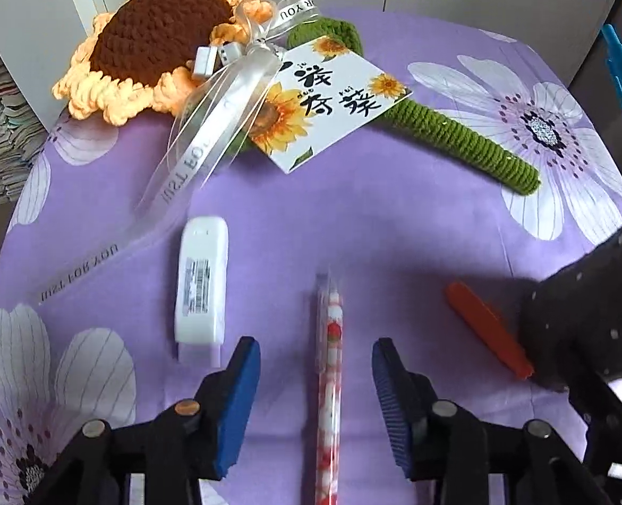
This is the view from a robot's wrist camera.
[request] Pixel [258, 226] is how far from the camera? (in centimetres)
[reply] About 18.3 cm from the camera.
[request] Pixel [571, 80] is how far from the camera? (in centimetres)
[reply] About 55.9 cm from the camera.
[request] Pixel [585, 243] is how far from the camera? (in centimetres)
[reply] About 18.3 cm from the camera.
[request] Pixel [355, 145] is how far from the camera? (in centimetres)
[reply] About 21.1 cm from the camera.
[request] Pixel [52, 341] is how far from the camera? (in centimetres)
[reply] About 14.9 cm from the camera.
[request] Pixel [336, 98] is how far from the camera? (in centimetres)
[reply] About 19.2 cm from the camera.
